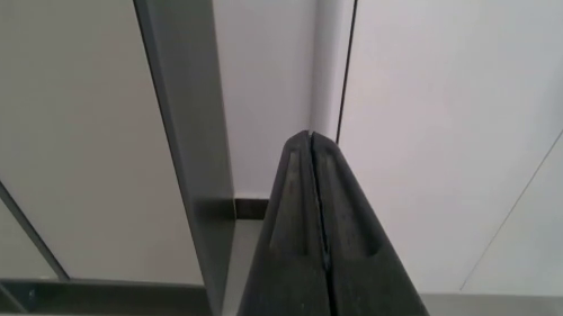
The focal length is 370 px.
**Question:** Does the gap between the lens and pixel x=514, y=267 exceed 1 metre?
**Answer:** no

**Question:** Measure the straight-line distance from pixel x=33, y=64 to pixel x=65, y=143.
**Answer:** 0.090 metres

**Question:** Pixel x=143, y=171 and pixel x=466, y=147: distance?
**Answer:** 0.344 metres

**Question:** Could you tell me how far apart pixel x=465, y=291 and pixel x=543, y=295 really are?
**Answer:** 0.133 metres

**Question:** What's the distance to pixel x=33, y=64 from the camera position?
**Answer:** 0.319 metres

**Question:** Which of these two is further from the camera: pixel x=543, y=295, pixel x=466, y=147?
**Answer:** pixel x=543, y=295

